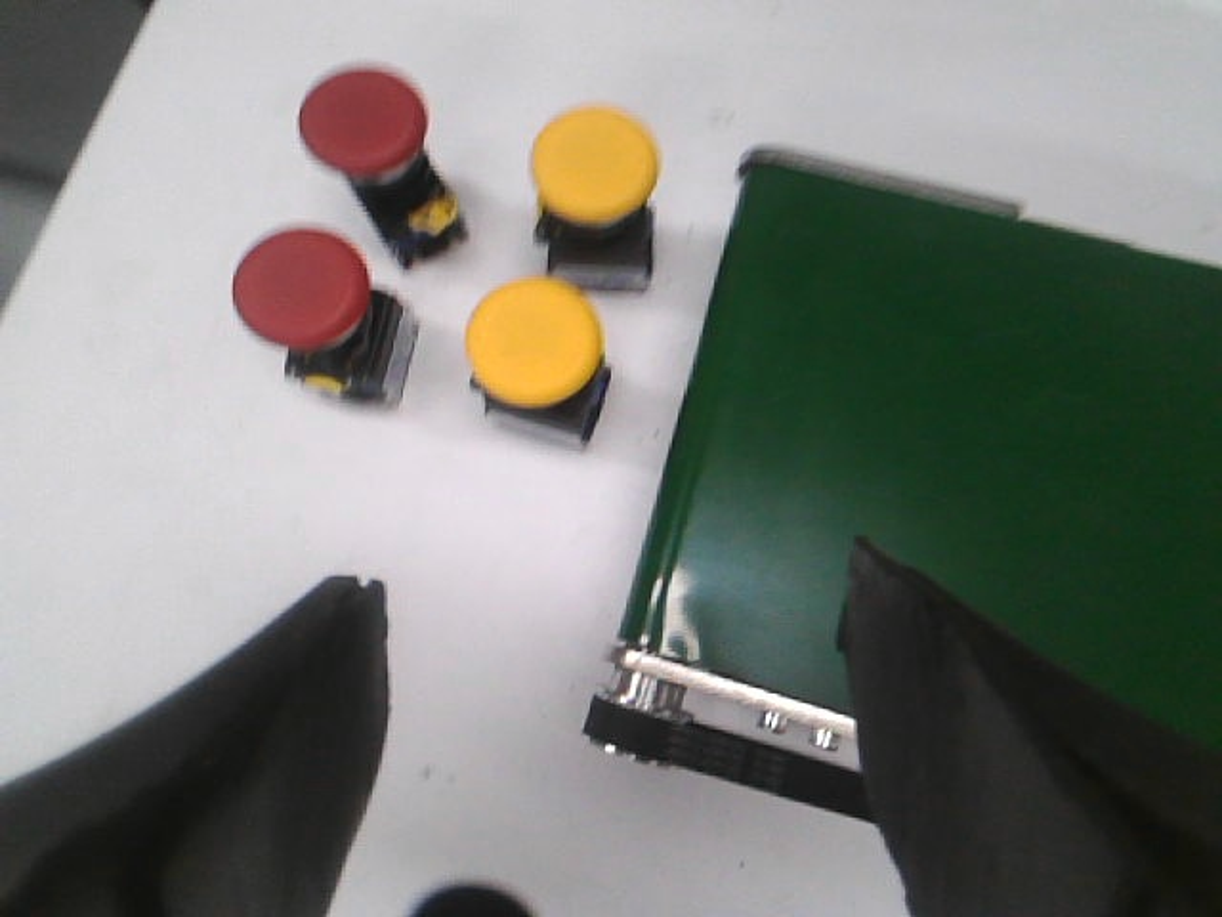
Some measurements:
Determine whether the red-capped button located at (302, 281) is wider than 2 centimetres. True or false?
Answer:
True.
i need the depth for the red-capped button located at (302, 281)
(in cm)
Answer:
Roughly 26.6 centimetres.
